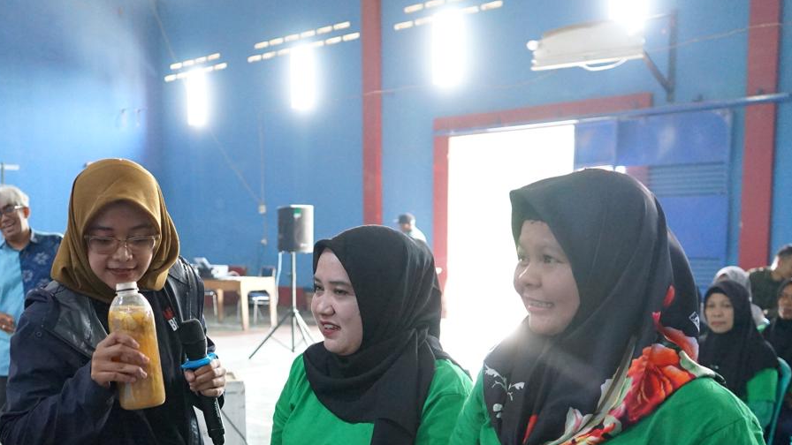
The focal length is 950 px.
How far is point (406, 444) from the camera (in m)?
1.811
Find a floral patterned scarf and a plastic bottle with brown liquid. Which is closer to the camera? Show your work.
Floral patterned scarf: at (586, 356), depth: about 150.9 cm
Plastic bottle with brown liquid: at (146, 338), depth: about 178.0 cm
Compare the depths: 150.9 < 178.0
Closer to the camera: floral patterned scarf
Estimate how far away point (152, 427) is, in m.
2.046
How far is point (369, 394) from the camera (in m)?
1.870
